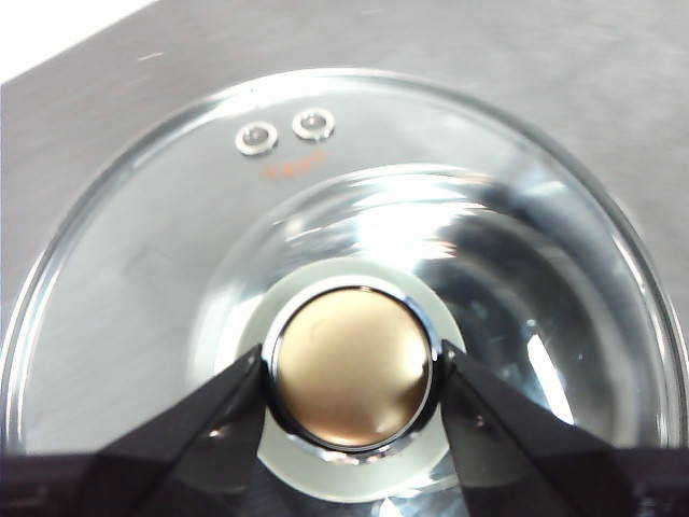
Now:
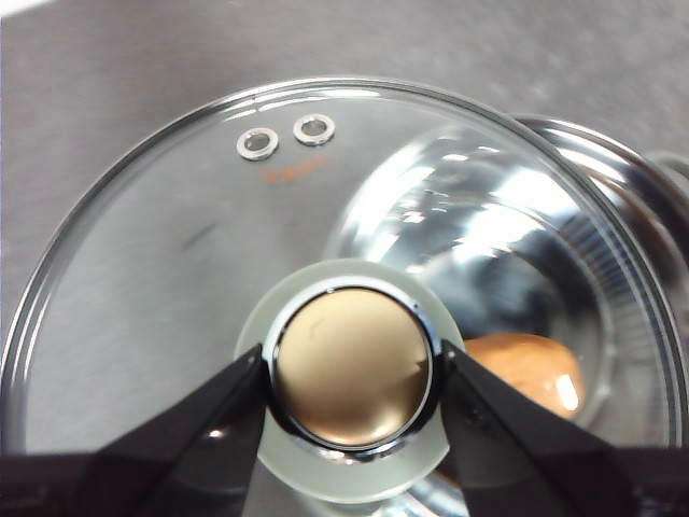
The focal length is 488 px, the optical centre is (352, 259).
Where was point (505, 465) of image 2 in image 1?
on the gripper
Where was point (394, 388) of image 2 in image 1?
moved
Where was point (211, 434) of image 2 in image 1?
on the gripper
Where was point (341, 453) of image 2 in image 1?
moved
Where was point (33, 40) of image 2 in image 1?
out of view
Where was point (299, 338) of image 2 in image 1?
moved
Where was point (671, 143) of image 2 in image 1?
[602, 152]
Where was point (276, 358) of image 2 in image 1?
moved
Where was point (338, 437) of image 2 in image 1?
moved
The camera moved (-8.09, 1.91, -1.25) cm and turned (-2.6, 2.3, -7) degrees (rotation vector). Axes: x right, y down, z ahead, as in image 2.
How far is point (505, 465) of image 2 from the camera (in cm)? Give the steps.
Same point in image 1: it moves with the camera, so can't triangulate
Depth ≈ 8.5 cm
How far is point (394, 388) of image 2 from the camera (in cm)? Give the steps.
Same point in image 1: it moved, so can't triangulate
Depth ≈ 11.1 cm
